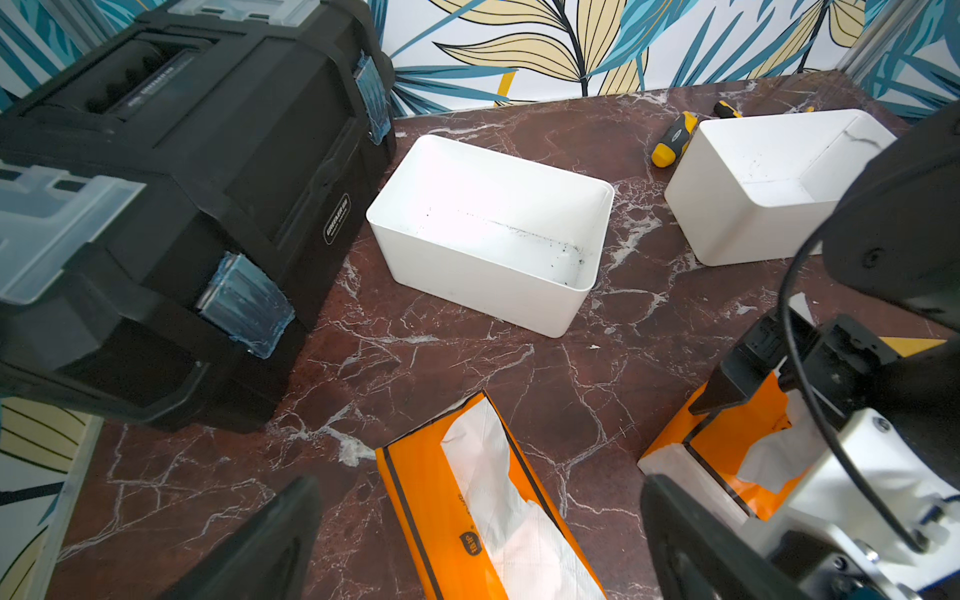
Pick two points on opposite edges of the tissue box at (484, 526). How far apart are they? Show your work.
Physical span: about 8.9 cm
Opposite edges: (415, 565), (545, 492)
Apparent span = sqrt((545 - 415)^2 + (565 - 492)^2) = 149 px
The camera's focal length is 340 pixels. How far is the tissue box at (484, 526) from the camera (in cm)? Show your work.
Distance from the camera = focal length * physical span / apparent span = 340 * 8.9 / 149 = 20.3 cm
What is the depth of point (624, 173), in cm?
47.9
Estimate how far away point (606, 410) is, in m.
0.318
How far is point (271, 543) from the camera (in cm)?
7.4
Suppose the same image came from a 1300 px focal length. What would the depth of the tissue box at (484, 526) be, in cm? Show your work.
Distance from the camera = focal length * physical span / apparent span = 1300 * 8.9 / 149 = 77.7 cm
